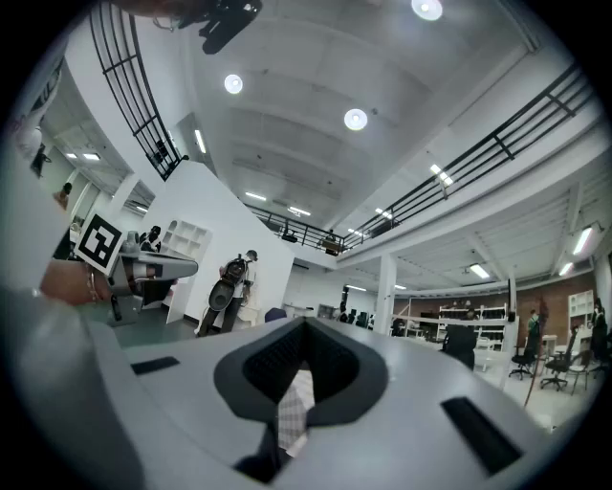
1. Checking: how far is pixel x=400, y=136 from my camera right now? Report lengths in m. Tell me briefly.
Estimated at 3.32 m.
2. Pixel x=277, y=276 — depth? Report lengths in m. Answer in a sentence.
Pixel x=277, y=276 sits about 3.05 m away.
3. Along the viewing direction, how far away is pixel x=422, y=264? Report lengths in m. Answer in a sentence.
The camera is 3.45 m from pixel x=422, y=264.
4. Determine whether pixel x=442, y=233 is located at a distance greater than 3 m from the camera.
nope
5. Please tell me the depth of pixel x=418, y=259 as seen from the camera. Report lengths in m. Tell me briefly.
3.29 m from the camera.
